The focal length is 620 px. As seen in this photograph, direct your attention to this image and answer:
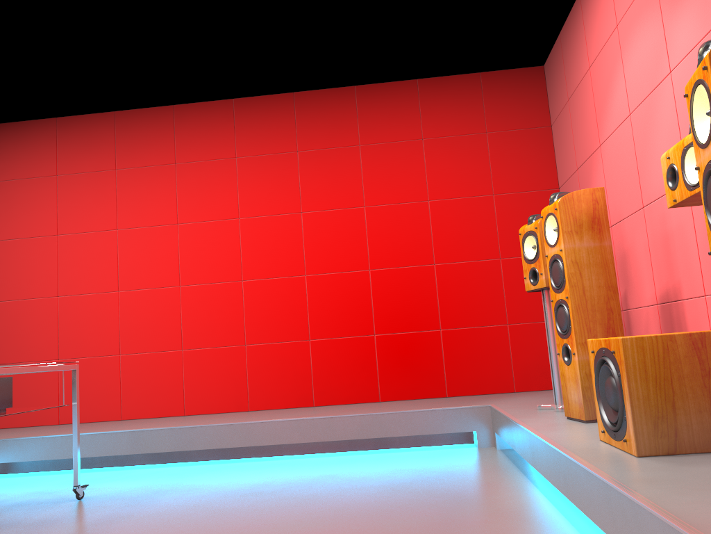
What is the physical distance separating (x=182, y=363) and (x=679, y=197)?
146 inches

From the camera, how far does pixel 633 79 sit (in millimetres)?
3148

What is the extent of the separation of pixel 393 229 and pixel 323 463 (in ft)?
6.27

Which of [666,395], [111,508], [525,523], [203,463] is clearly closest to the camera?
[666,395]

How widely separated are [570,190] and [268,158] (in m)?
2.32

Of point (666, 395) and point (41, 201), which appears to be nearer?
point (666, 395)

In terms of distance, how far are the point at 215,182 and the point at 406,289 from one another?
1.75 metres

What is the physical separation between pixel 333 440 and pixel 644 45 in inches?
109

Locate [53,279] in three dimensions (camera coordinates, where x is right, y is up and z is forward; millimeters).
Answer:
(-2426, -97, 4940)

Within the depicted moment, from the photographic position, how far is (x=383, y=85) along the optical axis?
494 centimetres

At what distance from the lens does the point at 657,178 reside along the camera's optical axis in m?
2.97

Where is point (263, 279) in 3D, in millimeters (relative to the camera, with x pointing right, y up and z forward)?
(-717, -100, 4801)

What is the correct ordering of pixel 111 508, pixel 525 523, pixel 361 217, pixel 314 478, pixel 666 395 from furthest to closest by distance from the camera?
pixel 361 217
pixel 314 478
pixel 111 508
pixel 525 523
pixel 666 395

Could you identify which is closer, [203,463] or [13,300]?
[203,463]

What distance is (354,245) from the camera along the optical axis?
4.78 meters

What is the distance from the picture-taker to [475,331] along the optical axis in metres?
4.62

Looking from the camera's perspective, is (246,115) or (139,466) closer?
(139,466)

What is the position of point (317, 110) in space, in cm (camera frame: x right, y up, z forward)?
(-30, 126, 495)

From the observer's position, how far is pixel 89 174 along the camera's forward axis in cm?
504

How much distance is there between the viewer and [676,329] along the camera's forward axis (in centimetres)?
290

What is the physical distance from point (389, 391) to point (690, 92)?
3.41 metres

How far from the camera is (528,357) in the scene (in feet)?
15.0

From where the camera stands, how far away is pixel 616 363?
77.3 inches
